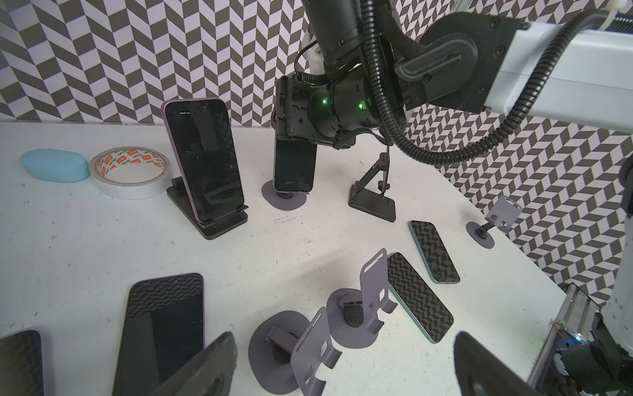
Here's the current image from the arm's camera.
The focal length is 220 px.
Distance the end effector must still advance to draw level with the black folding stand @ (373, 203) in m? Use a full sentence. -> Looking down the gripper's axis, the fingertips are behind the black folding stand @ (373, 203) by 0.403 m.
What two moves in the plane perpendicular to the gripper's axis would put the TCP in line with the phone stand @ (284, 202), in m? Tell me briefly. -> Move the gripper 0.103 m left and 0.082 m down.
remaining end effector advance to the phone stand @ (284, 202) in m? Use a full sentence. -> For the fingertips to be even with the phone stand @ (284, 202), the arm must advance 0.331 m.
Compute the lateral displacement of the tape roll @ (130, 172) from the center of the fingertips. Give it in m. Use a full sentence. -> Taken left-right from the claw, the tape roll @ (130, 172) is located 0.334 m left.
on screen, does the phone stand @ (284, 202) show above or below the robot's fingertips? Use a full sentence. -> In the image, the phone stand @ (284, 202) is above the robot's fingertips.
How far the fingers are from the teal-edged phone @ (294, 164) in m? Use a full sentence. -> The Euclidean distance from the gripper fingertips to the teal-edged phone @ (294, 164) is 0.331 m.
